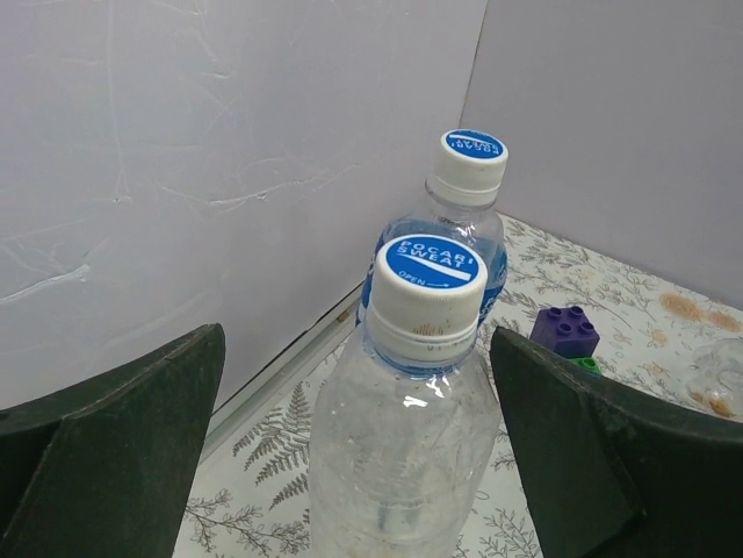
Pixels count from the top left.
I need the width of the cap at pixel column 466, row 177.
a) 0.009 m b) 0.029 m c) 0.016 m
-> b) 0.029 m
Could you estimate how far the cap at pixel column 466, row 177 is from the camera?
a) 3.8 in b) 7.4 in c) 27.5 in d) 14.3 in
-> b) 7.4 in
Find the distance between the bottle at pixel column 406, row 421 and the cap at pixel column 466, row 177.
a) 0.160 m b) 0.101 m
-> b) 0.101 m
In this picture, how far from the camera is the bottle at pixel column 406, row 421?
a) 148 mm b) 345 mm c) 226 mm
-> a) 148 mm
